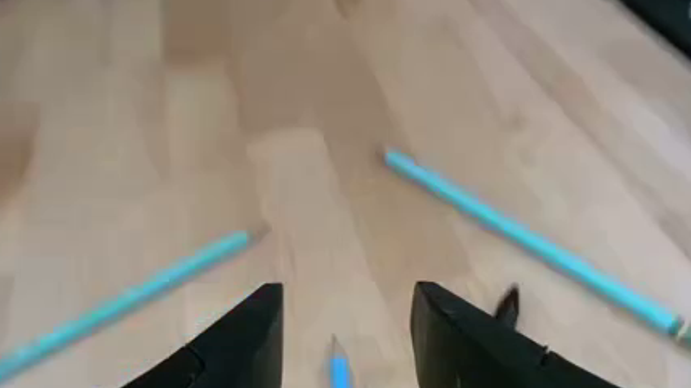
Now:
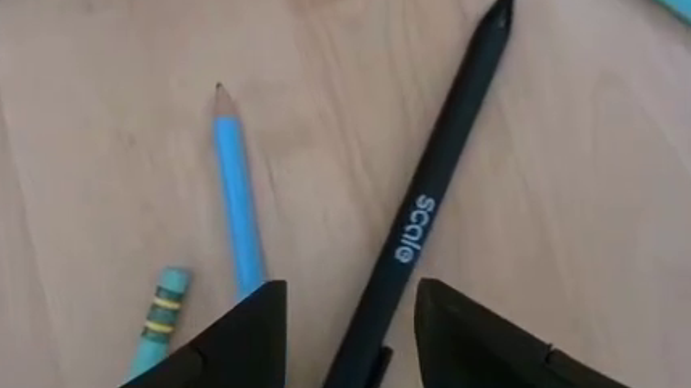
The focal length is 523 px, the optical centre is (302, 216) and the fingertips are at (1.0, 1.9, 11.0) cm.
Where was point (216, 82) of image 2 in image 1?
[331, 333]
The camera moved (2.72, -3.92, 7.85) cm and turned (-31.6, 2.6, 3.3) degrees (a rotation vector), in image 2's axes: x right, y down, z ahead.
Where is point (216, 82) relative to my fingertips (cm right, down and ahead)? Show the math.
Same point in image 1: (331, 333)
Lens distortion: small
Corrected for the turn = (331, 333) rotated by (31.6, -2.6, -3.3) degrees = (305, 35)
Parallax in x = 305 − 216 = 89 px
Pixels from centre = 305 − 302 = 3 px
Depth = (focal length × move right − pixels from centre × move ahead) / parallax = (523 × 2.72 − 3 × 7.85) / 89 = (1422.56 − 23.55) / 89 = 1399.01 / 89 = 15.7 cm
Right of the camera = (x − centre x) × depth / focal length = (216 − 302) × 15.7 / 523 = -2.6 cm
Down from the camera = (y − centre y) × depth / focal length = (82 − 216) × 15.7 / 523 = -4.0 cm
From the fingertips = (right, down, depth) − fingertips = (-2.6, -4.0, 15.7) − (1.0, 1.9, 11.0) = (-3.6, -5.9, 4.7) cm
Between the fingers? no
